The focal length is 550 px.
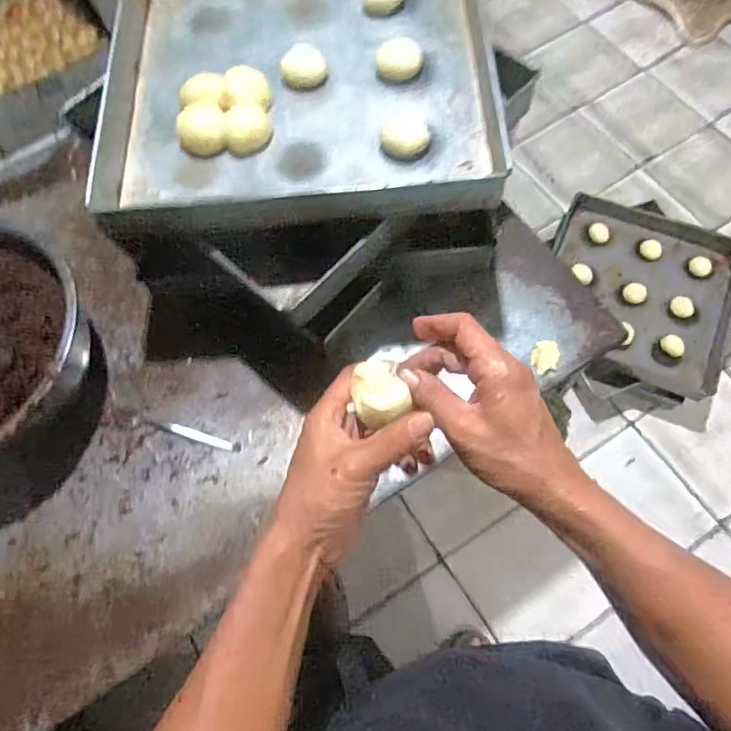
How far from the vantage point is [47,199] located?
0.85m

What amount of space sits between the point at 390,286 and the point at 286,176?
0.596ft

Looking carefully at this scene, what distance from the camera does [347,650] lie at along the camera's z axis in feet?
1.46

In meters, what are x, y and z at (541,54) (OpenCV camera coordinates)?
(0.565, -1.001, 1.783)

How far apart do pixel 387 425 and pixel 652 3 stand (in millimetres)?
2225

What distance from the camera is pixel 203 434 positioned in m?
0.72

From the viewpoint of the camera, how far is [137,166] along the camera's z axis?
0.67 metres

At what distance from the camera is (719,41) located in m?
1.85

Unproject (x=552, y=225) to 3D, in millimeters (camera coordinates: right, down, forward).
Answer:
(545, -410, 1619)

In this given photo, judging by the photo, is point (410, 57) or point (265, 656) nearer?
point (265, 656)

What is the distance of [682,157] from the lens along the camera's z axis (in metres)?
1.68

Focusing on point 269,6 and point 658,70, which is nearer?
point 269,6

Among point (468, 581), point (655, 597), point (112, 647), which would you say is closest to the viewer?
point (655, 597)

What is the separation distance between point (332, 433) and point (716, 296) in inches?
54.02

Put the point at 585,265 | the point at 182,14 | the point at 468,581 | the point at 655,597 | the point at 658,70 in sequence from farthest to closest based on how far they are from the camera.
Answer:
the point at 658,70
the point at 585,265
the point at 468,581
the point at 182,14
the point at 655,597

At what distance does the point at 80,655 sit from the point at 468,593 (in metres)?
0.90

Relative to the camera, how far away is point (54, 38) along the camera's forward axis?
5.923ft

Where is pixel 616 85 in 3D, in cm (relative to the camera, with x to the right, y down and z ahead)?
(83.8, -93.5, 185.1)

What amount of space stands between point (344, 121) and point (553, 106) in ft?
4.67

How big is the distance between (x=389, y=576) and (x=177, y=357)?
0.81m

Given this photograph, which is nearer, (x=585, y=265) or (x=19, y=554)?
(x=19, y=554)

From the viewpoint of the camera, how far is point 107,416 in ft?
2.43

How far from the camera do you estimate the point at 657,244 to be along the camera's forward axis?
1.45m
